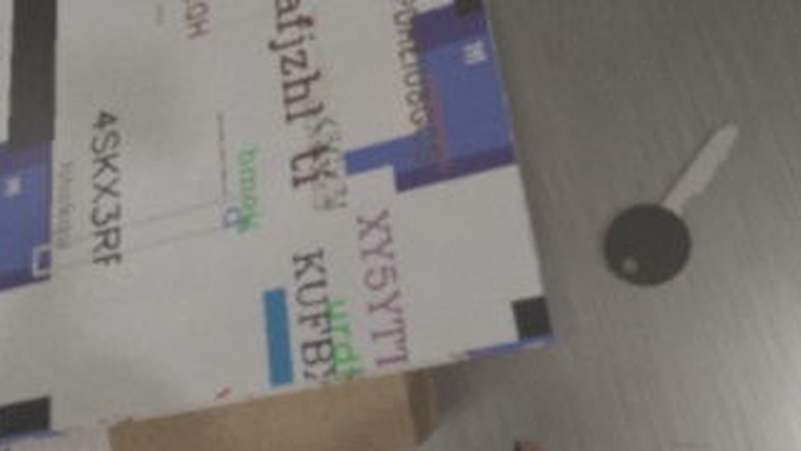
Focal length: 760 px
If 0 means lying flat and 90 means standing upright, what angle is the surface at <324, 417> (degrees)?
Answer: approx. 0 degrees
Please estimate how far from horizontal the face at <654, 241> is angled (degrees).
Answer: approx. 0 degrees
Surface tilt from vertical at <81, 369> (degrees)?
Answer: approx. 74 degrees
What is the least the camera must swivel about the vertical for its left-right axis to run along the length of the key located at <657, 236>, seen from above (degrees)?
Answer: approx. 70 degrees
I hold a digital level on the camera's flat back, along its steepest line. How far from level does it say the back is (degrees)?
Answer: approx. 14 degrees
